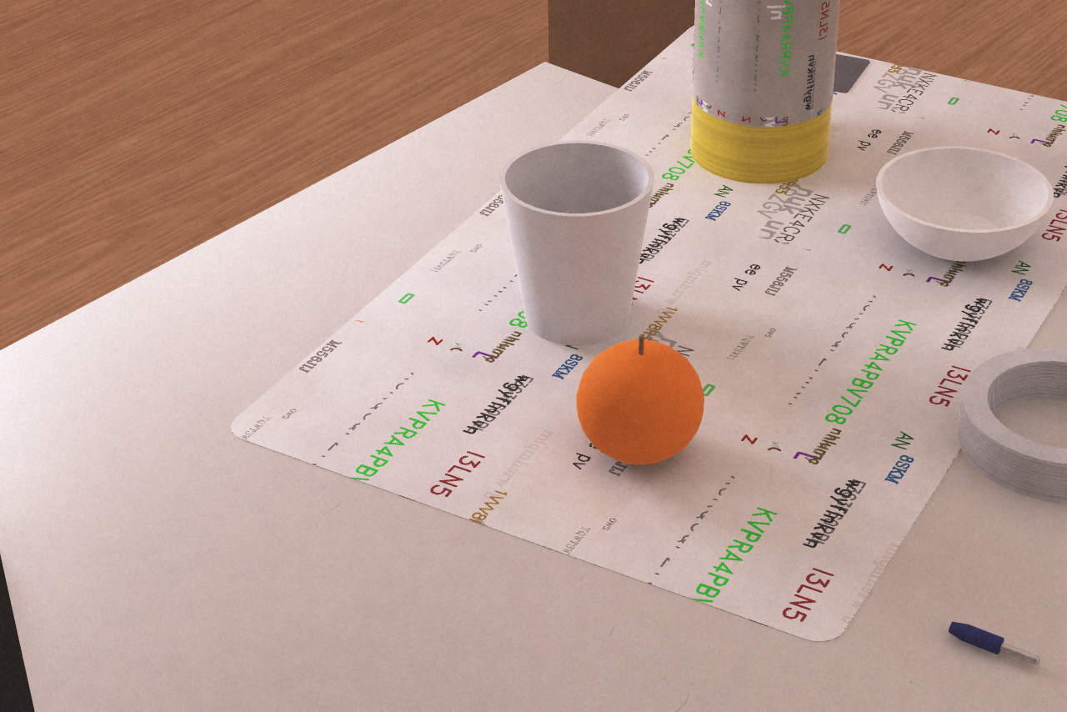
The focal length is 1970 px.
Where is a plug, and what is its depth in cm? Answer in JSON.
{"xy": [989, 641], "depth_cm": 87.2}
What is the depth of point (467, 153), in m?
1.267
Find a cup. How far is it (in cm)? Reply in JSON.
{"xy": [577, 249], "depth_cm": 103.6}
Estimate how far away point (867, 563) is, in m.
0.927
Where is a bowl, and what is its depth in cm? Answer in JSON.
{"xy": [963, 201], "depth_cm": 118.8}
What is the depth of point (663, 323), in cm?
109.9
